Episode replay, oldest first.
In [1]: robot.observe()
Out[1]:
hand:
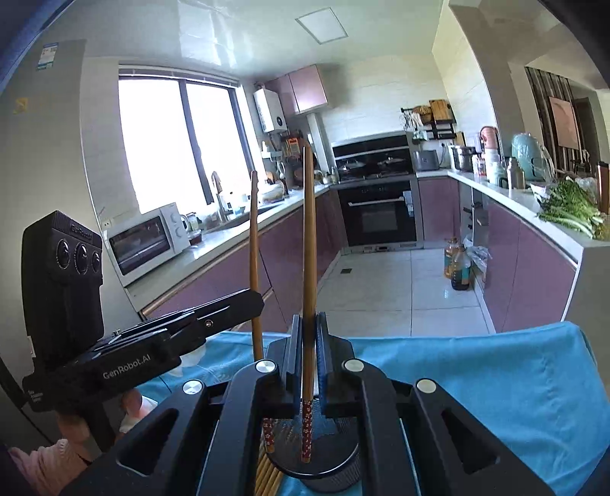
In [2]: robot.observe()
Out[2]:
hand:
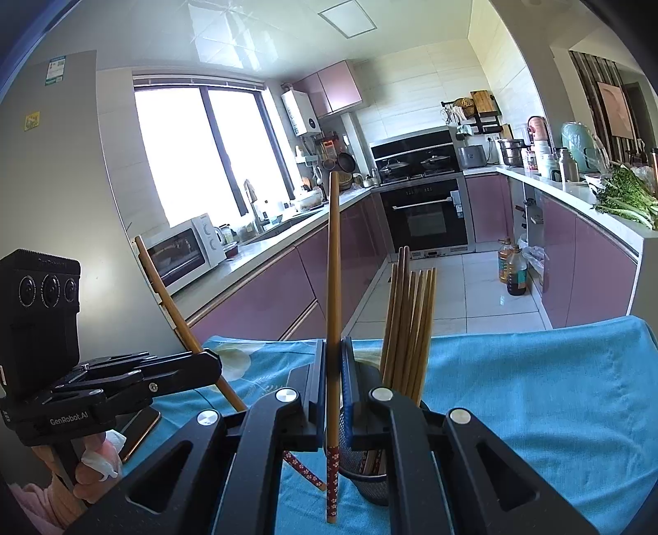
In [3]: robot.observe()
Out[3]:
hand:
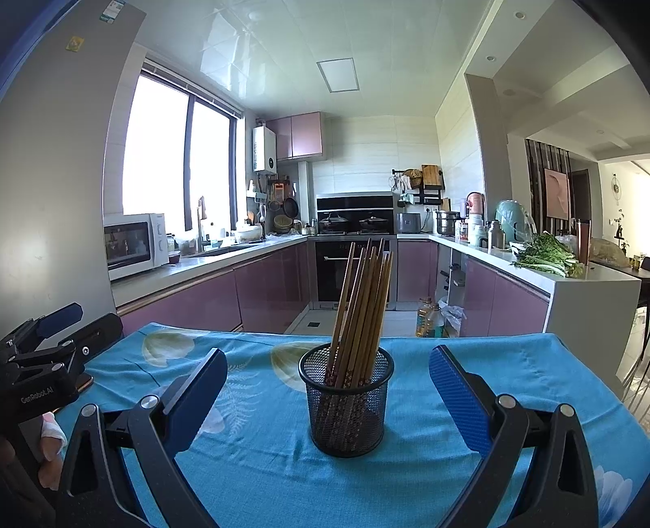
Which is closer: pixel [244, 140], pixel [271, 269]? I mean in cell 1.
Pixel [271, 269].
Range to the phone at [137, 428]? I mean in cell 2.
0.34m.
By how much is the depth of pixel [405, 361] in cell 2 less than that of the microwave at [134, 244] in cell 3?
0.60m.
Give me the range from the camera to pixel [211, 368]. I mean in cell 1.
0.38m.
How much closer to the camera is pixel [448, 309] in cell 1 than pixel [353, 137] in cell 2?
1.20m.
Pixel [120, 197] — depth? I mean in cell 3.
0.93m.
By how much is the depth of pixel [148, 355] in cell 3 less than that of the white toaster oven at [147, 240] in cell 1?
0.46m.
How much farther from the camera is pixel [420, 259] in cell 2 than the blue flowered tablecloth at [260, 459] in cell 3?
2.23m.
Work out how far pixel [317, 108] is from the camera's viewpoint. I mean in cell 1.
2.33m.
